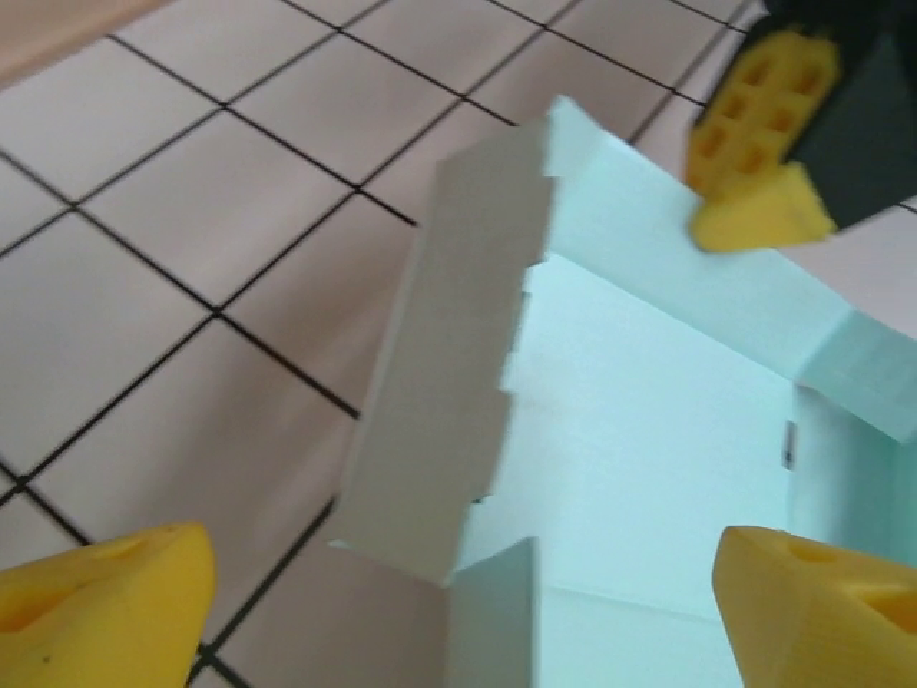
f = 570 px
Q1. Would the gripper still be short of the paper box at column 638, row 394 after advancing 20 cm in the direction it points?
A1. no

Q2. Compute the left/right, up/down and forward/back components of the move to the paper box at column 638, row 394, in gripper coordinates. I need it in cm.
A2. right: 6.3 cm, down: 3.2 cm, forward: 10.4 cm

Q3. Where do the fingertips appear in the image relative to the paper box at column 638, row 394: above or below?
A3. below

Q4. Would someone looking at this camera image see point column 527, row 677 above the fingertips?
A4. no

